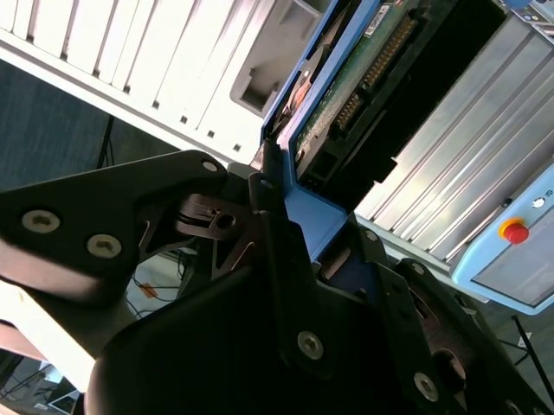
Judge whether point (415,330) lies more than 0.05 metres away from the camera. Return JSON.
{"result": true}
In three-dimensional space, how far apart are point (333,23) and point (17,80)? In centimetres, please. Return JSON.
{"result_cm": 142.7}
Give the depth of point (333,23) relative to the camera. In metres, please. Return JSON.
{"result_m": 0.196}
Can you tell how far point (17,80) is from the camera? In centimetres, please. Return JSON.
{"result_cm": 120.5}
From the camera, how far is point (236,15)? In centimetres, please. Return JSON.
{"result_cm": 39.4}
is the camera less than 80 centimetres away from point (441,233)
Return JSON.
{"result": true}
